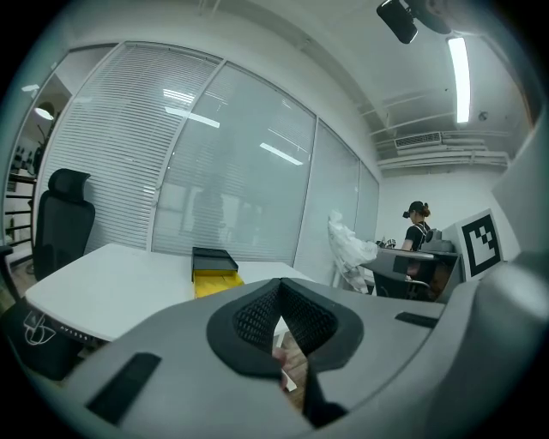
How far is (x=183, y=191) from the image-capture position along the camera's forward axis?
65.3 centimetres

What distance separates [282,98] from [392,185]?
2.966m

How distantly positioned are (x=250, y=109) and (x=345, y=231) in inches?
43.79

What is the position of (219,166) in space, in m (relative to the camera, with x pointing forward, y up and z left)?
(0.751, 0.324, 0.360)

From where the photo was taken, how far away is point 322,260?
134.8 cm

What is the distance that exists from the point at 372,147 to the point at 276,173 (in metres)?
2.675

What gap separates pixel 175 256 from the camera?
2.036ft

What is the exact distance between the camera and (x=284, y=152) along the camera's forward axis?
1002 millimetres

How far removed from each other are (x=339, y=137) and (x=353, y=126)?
71.5 cm

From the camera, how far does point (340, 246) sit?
142 millimetres

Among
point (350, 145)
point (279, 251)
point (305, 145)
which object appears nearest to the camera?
point (279, 251)

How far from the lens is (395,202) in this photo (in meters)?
2.229

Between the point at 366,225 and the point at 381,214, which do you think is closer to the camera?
the point at 366,225

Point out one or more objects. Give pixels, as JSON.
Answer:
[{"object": "dark cap", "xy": [416, 206]}]

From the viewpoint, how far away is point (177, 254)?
25.59 inches

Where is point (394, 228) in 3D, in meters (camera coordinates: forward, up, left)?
(2.164, -0.228, -2.483)

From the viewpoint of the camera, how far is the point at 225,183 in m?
0.782

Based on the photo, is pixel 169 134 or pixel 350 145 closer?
pixel 169 134
